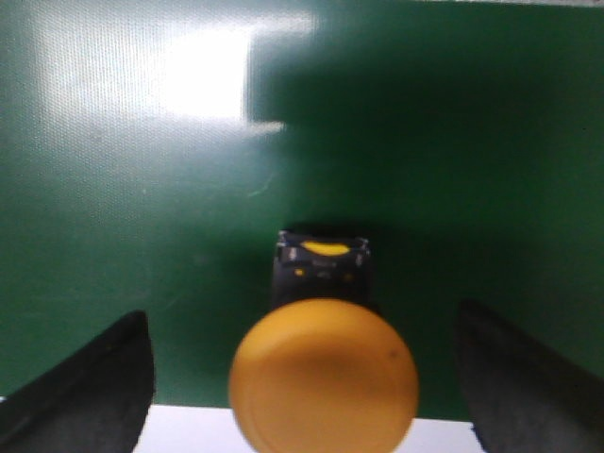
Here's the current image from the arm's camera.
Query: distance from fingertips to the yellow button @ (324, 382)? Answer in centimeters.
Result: Looks like 2.3 cm.
